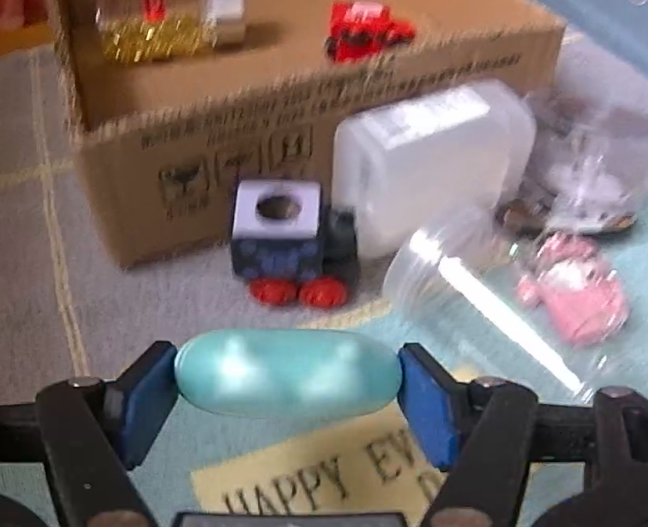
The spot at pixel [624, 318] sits 23.0 cm from the camera.
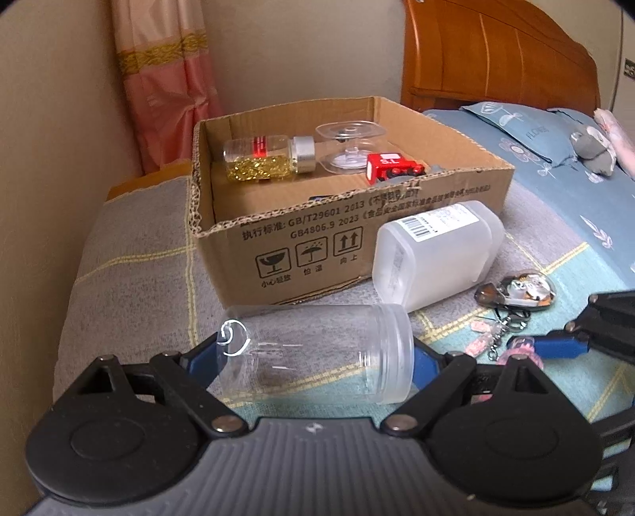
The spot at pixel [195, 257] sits 24.0 cm from the camera.
